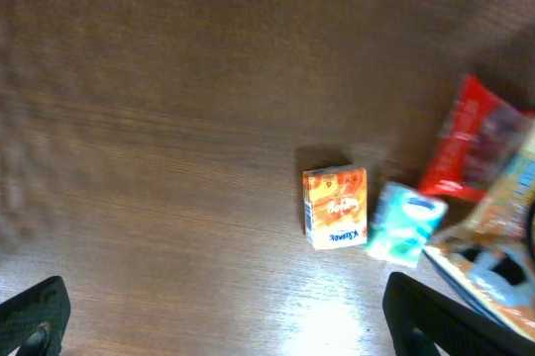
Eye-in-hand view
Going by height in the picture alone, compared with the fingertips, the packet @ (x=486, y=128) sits higher.
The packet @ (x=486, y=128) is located 0.306 m from the end effector's fingertips.
